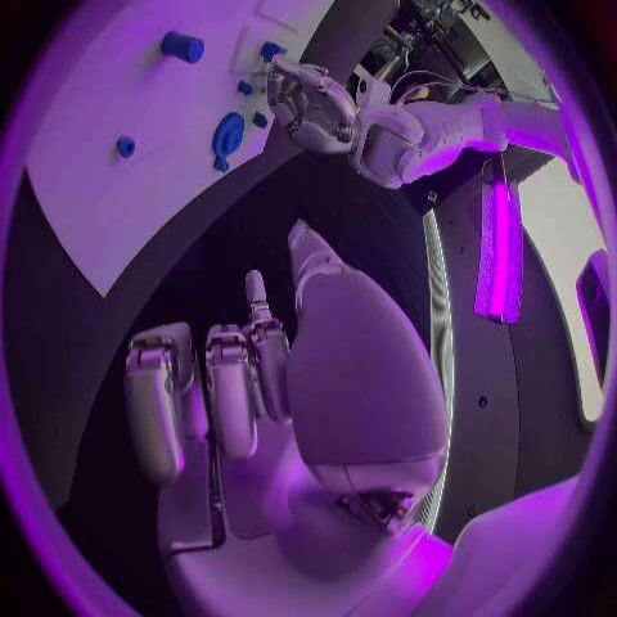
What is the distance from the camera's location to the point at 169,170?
14.9cm

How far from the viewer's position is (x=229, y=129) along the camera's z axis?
7.32 inches

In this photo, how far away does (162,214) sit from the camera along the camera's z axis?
184 millimetres

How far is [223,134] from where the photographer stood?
18.4 cm

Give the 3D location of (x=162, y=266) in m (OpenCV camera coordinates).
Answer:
(-0.269, -0.064, 0.264)

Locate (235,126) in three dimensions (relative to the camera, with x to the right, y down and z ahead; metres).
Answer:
(-0.101, -0.217, 0.192)

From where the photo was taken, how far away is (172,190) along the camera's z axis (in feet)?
0.586

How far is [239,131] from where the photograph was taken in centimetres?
20.5

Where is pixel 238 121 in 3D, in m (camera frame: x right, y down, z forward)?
(-0.097, -0.223, 0.189)

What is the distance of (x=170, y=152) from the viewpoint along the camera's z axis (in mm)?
134

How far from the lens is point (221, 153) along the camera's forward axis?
0.211 m

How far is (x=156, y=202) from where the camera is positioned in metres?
0.160
